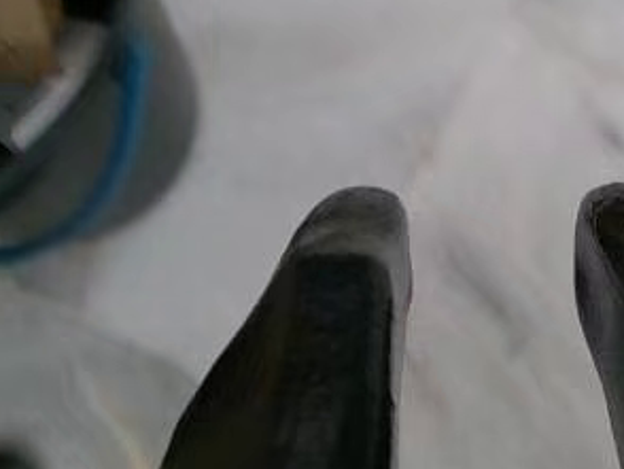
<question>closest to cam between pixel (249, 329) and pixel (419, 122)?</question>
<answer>It looks like pixel (249, 329) is nearer.</answer>
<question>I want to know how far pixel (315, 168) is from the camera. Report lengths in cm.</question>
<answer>Somewhere near 73.9 cm.</answer>
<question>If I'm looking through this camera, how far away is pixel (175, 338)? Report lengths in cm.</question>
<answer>Roughly 73.6 cm from the viewpoint.</answer>
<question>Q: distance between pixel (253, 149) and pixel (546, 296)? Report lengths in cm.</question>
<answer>That's roughly 27.5 cm.</answer>
